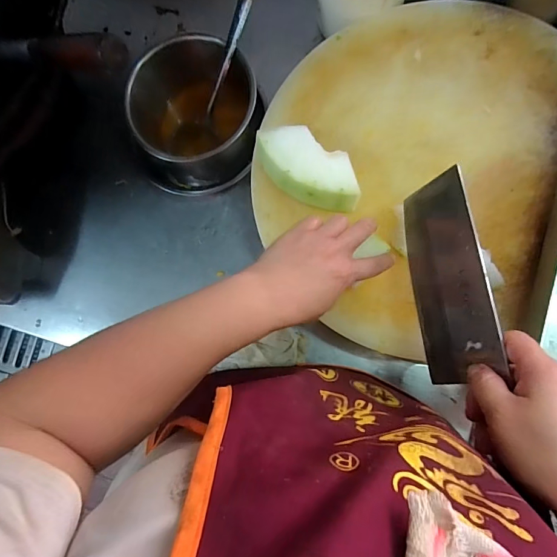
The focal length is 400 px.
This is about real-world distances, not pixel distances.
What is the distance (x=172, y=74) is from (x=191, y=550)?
20.52 inches

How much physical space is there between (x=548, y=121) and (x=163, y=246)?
0.474 meters

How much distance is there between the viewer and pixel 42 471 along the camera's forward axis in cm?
20.4

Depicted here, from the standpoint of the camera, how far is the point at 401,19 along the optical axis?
17.59 inches

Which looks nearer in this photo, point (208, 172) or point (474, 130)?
point (474, 130)

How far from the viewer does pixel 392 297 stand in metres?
0.415

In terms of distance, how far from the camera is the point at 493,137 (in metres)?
0.420

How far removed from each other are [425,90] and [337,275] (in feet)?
0.822

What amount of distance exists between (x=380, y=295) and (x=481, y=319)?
12.2 centimetres

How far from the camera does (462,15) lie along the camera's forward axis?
0.436 meters

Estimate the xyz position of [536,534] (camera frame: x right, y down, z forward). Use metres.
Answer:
(0.125, 0.124, 0.191)

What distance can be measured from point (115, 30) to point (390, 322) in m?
0.576

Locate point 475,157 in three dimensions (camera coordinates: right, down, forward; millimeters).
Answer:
(210, -129, 421)

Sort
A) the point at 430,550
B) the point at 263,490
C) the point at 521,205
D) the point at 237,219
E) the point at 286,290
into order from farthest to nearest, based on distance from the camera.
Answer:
the point at 237,219, the point at 521,205, the point at 286,290, the point at 263,490, the point at 430,550

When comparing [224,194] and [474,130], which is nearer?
[474,130]

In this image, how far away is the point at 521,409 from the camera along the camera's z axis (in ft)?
0.825

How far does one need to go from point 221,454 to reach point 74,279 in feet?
1.497

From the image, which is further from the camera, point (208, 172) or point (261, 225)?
point (208, 172)

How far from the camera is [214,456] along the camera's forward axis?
19.9 cm

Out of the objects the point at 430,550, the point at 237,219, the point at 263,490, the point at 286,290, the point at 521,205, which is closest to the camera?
the point at 430,550

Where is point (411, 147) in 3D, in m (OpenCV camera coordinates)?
(0.147, -0.145, 0.436)

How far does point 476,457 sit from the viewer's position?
0.766 feet

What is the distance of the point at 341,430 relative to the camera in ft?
0.869
